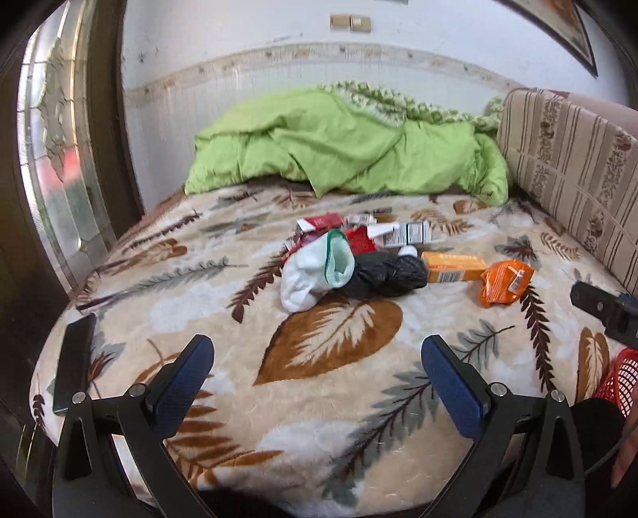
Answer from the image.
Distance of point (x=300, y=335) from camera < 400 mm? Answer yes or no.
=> Yes.
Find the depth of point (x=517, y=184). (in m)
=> Approximately 0.620 m.
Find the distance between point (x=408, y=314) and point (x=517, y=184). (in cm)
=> Around 78.0 cm.
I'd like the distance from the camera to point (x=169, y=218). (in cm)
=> Somewhere near 57.4 cm.
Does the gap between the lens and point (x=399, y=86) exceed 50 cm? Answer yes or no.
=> Yes.
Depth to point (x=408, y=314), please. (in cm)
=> Estimated at 26.7 cm.
